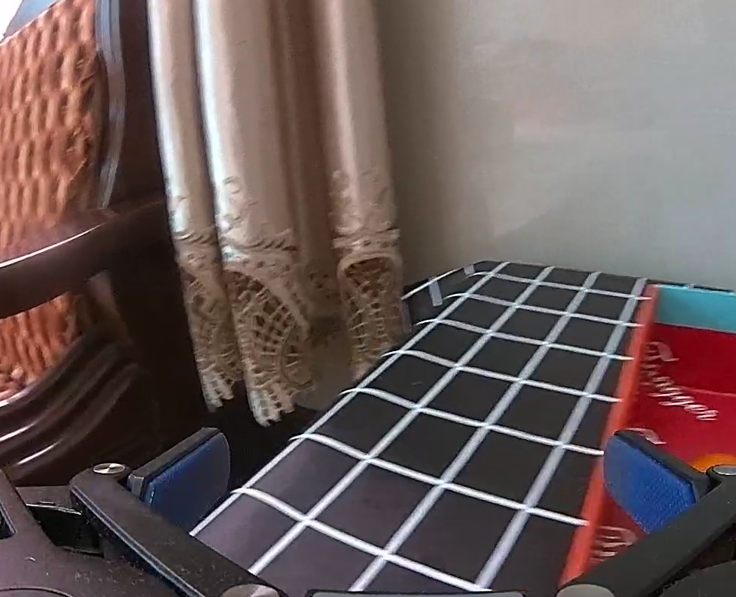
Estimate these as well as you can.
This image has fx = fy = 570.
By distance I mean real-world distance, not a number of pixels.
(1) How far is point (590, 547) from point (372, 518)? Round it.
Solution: about 11 centimetres
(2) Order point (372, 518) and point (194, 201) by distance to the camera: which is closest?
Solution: point (372, 518)
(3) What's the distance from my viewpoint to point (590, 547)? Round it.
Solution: about 13 centimetres
